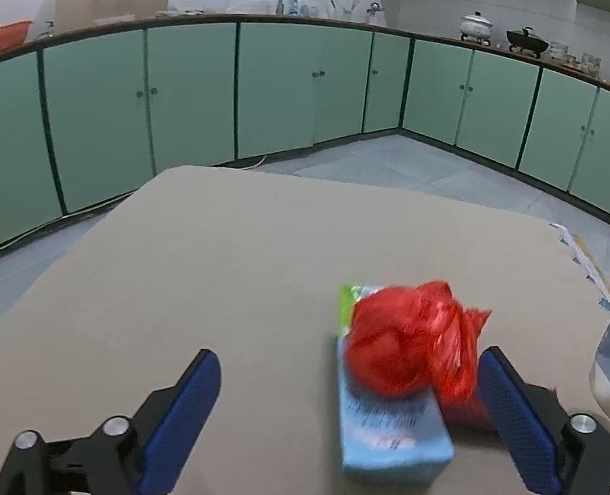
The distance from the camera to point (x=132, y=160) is 53.8 inches.
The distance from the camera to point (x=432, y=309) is 6.1 inches.
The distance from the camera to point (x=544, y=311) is 9.6 inches.
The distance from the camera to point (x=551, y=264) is 11.7 inches.
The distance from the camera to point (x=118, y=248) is 11.9 inches.
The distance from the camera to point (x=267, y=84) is 63.6 inches.
